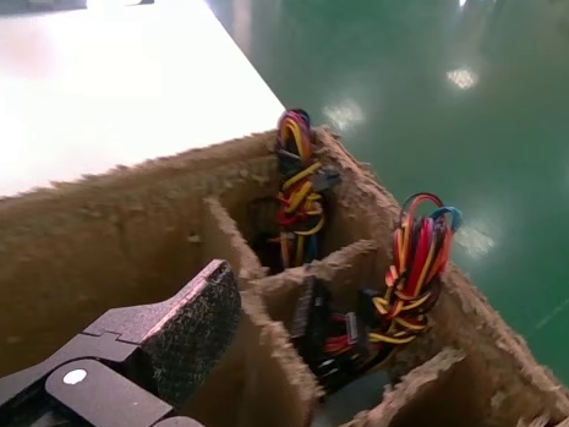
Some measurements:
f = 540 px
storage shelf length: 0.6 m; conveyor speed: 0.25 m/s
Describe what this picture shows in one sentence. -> A black gripper is held over a rough brown box with compartments, some of which hold bundles of colourful wires, next to a white surface and above a shiny green floor.
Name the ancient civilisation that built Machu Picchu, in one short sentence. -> Machu Picchu was built by the Inca.
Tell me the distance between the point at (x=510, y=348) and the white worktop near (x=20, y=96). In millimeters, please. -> 785
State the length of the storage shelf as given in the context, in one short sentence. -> The storage shelf is 0.6 m long.
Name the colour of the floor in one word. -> Green
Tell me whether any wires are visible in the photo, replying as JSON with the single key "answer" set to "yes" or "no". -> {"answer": "yes"}
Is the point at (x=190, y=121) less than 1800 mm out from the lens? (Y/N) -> Y
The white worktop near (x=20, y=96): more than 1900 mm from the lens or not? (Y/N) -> N
